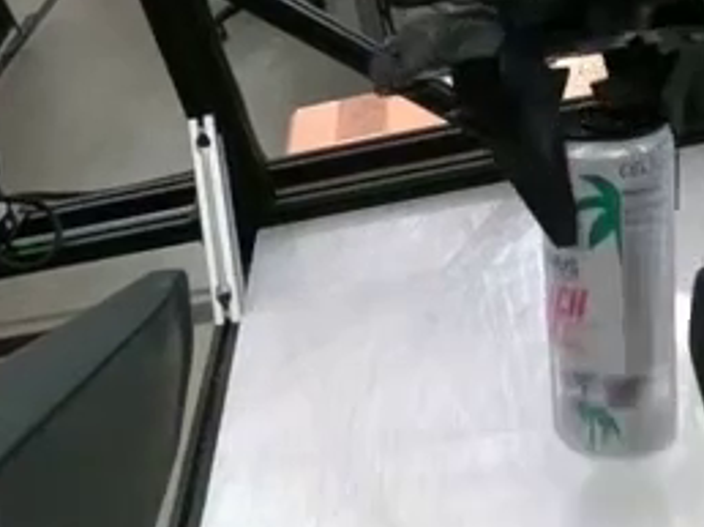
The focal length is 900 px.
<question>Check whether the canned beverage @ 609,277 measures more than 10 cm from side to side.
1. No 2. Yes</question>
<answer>1</answer>
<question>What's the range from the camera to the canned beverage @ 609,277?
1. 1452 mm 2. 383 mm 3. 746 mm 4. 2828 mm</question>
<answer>2</answer>
